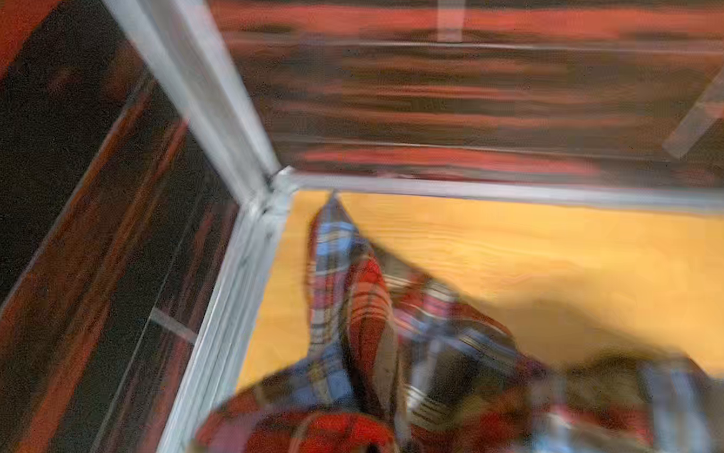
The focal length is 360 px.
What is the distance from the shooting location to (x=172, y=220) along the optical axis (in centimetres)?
36.2

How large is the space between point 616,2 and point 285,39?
245 mm

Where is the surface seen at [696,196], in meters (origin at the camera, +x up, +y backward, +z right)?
(0.030, -0.380, 0.367)

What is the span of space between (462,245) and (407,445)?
0.310 meters

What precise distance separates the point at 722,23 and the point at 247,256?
445mm

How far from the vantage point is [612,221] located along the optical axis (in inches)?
14.90

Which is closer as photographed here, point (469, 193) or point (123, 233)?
point (123, 233)

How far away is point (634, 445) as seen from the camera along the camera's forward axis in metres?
0.179

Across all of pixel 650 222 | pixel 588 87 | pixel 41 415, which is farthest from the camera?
pixel 650 222

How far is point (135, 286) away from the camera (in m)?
0.322

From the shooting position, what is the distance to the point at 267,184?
455mm

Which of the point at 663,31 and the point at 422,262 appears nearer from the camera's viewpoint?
the point at 663,31

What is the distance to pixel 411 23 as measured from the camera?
28.5cm

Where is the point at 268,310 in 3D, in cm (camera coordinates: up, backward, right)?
(-8.1, -37.3, -9.5)

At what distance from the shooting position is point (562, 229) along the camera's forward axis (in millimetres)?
380

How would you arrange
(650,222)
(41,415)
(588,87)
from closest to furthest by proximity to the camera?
1. (41,415)
2. (588,87)
3. (650,222)

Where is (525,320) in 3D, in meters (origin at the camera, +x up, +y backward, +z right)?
(-0.084, -0.334, 0.157)

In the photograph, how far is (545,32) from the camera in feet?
0.894

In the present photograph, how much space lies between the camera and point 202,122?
1.245 ft

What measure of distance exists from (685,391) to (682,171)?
27.0cm

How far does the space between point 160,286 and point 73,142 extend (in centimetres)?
13.5

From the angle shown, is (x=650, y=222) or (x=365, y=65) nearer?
(x=365, y=65)

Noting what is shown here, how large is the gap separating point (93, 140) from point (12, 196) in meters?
0.067
